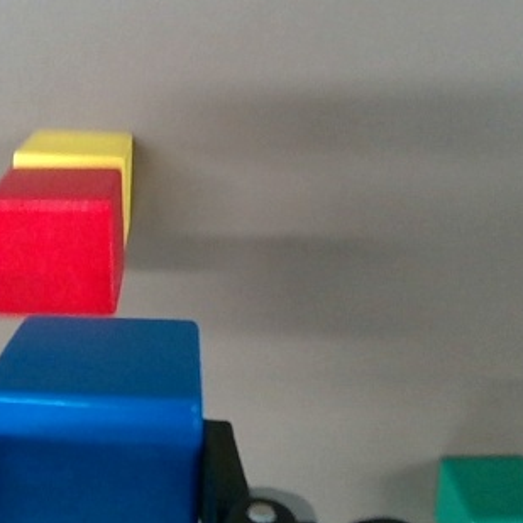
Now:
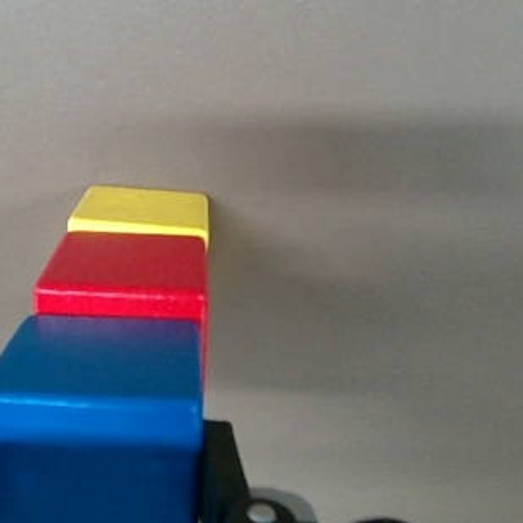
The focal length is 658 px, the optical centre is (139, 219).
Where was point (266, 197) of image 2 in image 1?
[182, 136]
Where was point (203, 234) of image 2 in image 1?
[125, 166]
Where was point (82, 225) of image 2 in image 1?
[23, 161]
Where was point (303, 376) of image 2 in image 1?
[222, 286]
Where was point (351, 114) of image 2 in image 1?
[247, 64]
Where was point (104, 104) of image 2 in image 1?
[43, 62]
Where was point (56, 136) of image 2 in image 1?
[6, 90]
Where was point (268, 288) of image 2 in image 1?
[188, 213]
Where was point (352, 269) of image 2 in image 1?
[257, 194]
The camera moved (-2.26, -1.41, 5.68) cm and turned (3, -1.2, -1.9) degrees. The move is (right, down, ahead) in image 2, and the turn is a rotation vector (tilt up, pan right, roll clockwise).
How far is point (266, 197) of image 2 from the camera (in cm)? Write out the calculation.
Match in image 1: (182, 136)
Lens distortion: small
Without the rotation = (182, 136) rotated by (-3, 1.2, 1.9) degrees = (198, 172)
Parallax in x = 198 - 266 = -68 px
Pixels from centre = 198 - 139 = 59 px
Depth = (focal length × move right - pixels from centre × move ahead) / parallax = (658 × (-2.26) - 59 × 5.68) / (-68) = (-1487.08 - 335.12) / (-68) = -1822.2 / (-68) = 26.8 cm
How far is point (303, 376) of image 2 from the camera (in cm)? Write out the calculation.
Match in image 1: (222, 286)
Lens distortion: small
Without the rotation = (222, 286) rotated by (-3, 1.2, 1.9) degrees = (234, 324)
Parallax in x = 234 - 303 = -69 px
Pixels from centre = 234 - 139 = 95 px
Depth = (focal length × move right - pixels from centre × move ahead) / parallax = (658 × (-2.26) - 95 × 5.68) / (-69) = (-1487.08 - 539.6) / (-69) = -2026.68 / (-69) = 29.4 cm
